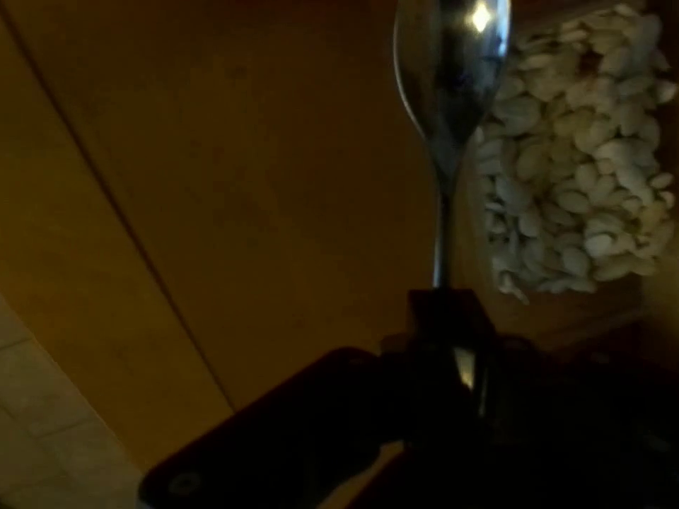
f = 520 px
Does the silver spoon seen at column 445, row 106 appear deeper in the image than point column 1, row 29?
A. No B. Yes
A
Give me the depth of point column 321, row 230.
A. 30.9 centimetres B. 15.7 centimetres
A
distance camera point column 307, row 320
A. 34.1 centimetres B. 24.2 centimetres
A
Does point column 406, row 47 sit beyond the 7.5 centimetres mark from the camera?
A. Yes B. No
A
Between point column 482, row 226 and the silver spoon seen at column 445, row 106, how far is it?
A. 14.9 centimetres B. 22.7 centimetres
A
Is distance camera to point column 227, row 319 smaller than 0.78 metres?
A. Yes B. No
A
